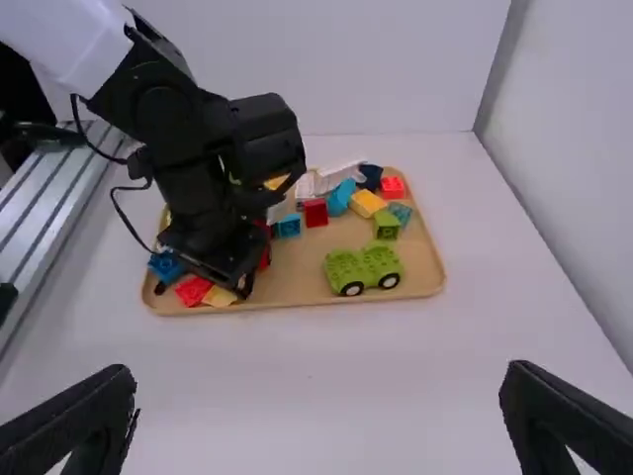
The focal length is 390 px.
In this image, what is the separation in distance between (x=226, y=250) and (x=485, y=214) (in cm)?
41.0

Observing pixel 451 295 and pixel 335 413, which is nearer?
pixel 335 413

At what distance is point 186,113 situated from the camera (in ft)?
0.879

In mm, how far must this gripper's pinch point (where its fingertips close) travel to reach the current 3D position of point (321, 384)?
328

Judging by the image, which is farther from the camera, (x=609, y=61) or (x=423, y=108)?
(x=423, y=108)

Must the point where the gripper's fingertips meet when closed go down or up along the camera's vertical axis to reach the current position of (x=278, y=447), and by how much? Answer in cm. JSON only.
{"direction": "down", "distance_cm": 15.7}

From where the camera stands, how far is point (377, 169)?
0.614m

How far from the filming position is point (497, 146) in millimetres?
725

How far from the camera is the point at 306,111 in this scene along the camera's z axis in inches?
28.43

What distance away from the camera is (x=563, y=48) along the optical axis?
1.786ft

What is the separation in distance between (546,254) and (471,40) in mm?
381

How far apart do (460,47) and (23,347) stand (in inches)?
30.09

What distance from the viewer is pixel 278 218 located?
57.8 cm

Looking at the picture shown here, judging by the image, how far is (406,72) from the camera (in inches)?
26.92

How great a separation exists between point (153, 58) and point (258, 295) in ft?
0.986

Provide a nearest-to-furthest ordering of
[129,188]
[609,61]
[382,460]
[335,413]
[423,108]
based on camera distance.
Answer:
[382,460] → [335,413] → [609,61] → [129,188] → [423,108]

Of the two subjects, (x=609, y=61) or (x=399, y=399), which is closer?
(x=399, y=399)

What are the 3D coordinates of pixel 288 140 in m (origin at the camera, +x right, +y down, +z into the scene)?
(-0.025, -0.088, 0.334)

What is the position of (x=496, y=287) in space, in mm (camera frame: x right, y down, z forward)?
(230, 58, 498)

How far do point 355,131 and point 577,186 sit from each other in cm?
39.2

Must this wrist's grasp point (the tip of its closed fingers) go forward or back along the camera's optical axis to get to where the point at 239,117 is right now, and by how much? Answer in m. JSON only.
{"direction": "forward", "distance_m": 0.218}

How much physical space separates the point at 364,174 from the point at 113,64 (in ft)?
1.413

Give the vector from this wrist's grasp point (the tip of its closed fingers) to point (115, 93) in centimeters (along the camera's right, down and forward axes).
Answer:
(-12.9, -12.9, 14.8)

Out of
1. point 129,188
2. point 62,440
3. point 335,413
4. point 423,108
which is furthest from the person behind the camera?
point 423,108

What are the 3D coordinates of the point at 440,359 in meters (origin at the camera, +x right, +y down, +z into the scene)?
(0.135, 0.129, 0.425)

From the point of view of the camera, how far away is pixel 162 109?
25.9 centimetres

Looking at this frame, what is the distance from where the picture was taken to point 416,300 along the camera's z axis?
481 millimetres
